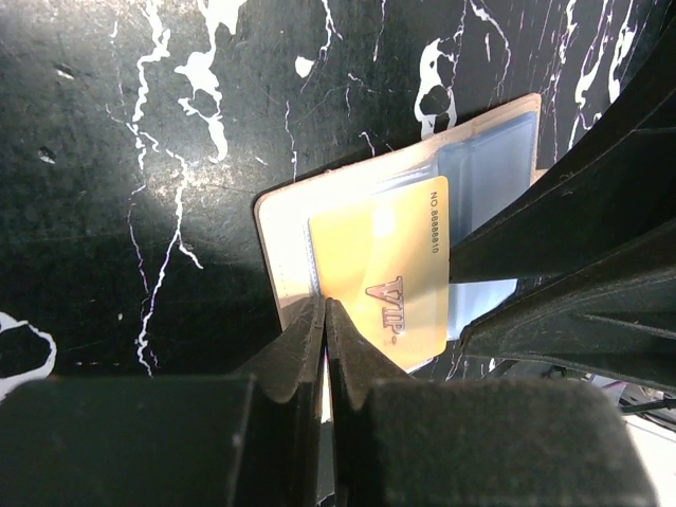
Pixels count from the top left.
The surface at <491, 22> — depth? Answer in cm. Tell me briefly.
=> The surface at <491, 22> sits 16.4 cm from the camera.
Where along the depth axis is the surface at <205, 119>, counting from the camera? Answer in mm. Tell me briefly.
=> The z-distance from the camera to the surface at <205, 119> is 106 mm.
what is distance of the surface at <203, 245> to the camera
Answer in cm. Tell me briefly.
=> Seen from the camera, the surface at <203, 245> lies at a depth of 11.7 cm.
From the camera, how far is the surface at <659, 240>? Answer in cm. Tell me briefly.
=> From where the picture was taken, the surface at <659, 240> is about 11.5 cm away.
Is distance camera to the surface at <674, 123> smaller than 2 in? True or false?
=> false
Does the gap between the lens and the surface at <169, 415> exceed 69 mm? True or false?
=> false
